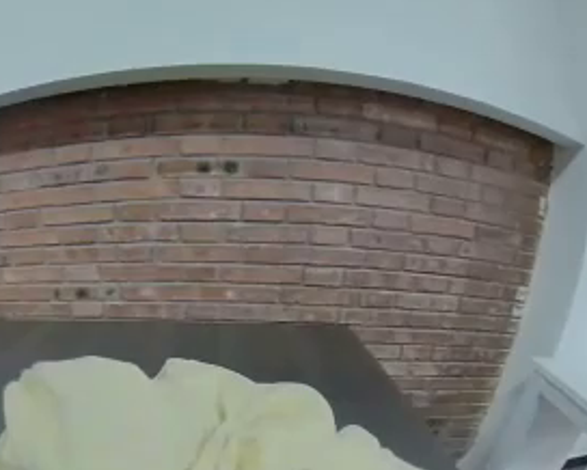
Q: I want to know how far the surface at (454, 136) is from the camera. I need it in millimetres.
A: 972 millimeters
Q: How far back from the lens is the surface at (184, 102)? I need it in millimetres.
A: 833 millimeters
Q: I'd like the distance from the camera to the surface at (445, 249). I need it in millimetres.
A: 1004 millimeters
Q: How far does the camera sit from the surface at (426, 419)? I need it in millimetres.
A: 1074 millimeters
Q: Which has more distance from the camera: the surface at (229, 339) or the surface at (441, 354)?
A: the surface at (441, 354)
